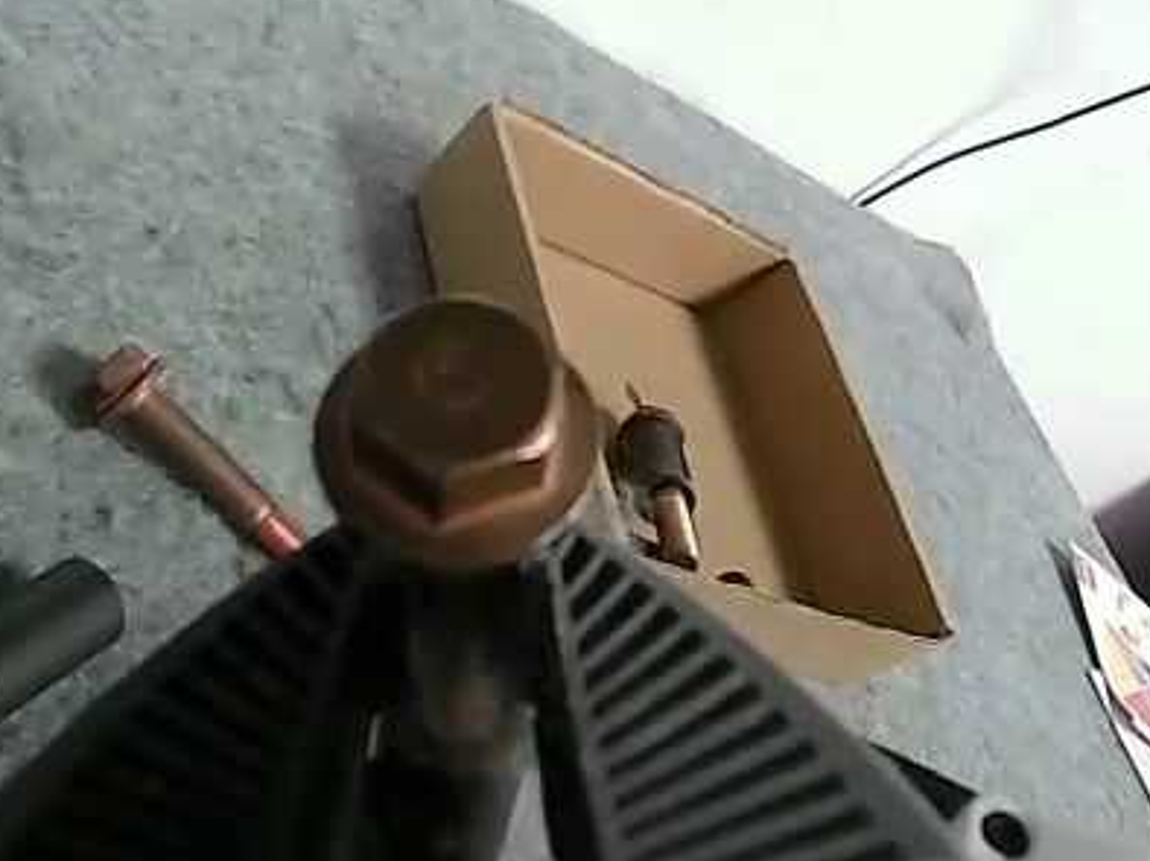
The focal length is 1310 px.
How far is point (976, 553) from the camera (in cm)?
50.4
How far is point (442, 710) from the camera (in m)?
0.120
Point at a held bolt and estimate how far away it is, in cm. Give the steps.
Position in the image: (450, 424)
Opposite edges: (363, 532), (550, 345)
Size in the image = sqrt((550 - 363)^2 + (532 - 345)^2) = 264 px
Real size: about 2.2 cm
Distance from the camera = focal length * real size / size in the image = 1310 * 2.2 / 264 = 10.9 cm
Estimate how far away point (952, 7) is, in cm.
65.7
